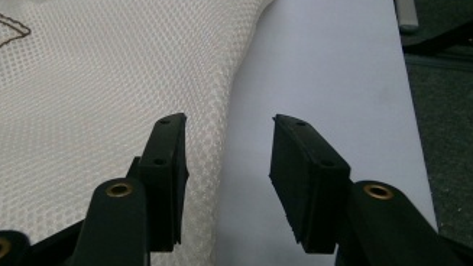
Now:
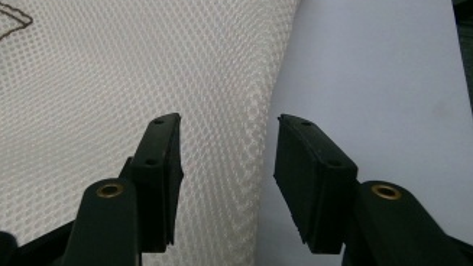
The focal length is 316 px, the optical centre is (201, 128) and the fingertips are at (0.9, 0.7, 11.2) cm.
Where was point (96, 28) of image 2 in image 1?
[86, 35]
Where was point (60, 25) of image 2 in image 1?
[54, 34]
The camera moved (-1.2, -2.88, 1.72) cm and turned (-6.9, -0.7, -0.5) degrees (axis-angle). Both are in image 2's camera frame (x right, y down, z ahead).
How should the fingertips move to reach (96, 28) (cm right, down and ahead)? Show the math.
In image 1: (86, 35)
Lens distortion: small
Corrected for the turn = (86, 35) rotated by (6.9, 0.7, 0.5) degrees = (86, -9)
Parallax in y = -9 - 28 = -37 px
Pixels from centre = -9 - 128 = -137 px
Depth = (focal length · move down - pixels from centre · move ahead) / parallax = (316 · (-2.88) - (-137) · 1.72) / (-37) = (-910.08 - (-235.64)) / (-37) = -674.44 / (-37) = 18.2 cm
Right of the camera = (x - centre x) · depth / focal length = (96 - 201) · 18.2 / 316 = -6.0 cm
Down from the camera = (y - centre y) · depth / focal length = (28 - 128) · 18.2 / 316 = -5.8 cm
From the fingertips = (right, down, depth) - fingertips = (-6.0, -5.8, 18.2) - (0.9, 0.7, 11.2) = (-6.9, -6.5, 7.0) cm
If I closed now, would that point be between the fingertips? no
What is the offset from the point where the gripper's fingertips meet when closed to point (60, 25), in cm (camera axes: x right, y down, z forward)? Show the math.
In image 1: (54, 34)
Lens distortion: small
Corrected for the turn = (54, 34) rotated by (6.9, 0.7, 0.5) degrees = (53, -10)
Parallax in y = -10 - 25 = -35 px
Pixels from centre = -10 - 128 = -138 px
Depth = (focal length · move down - pixels from centre · move ahead) / parallax = (316 · (-2.88) - (-138) · 1.72) / (-35) = (-910.08 - (-237.36)) / (-35) = -672.72 / (-35) = 19.2 cm
Right of the camera = (x - centre x) · depth / focal length = (60 - 201) · 19.2 / 316 = -8.6 cm
Down from the camera = (y - centre y) · depth / focal length = (25 - 128) · 19.2 / 316 = -6.3 cm
From the fingertips = (right, down, depth) - fingertips = (-8.6, -6.3, 19.2) - (0.9, 0.7, 11.2) = (-9.5, -7.0, 8.0) cm
If I closed now, would that point be between the fingertips? no
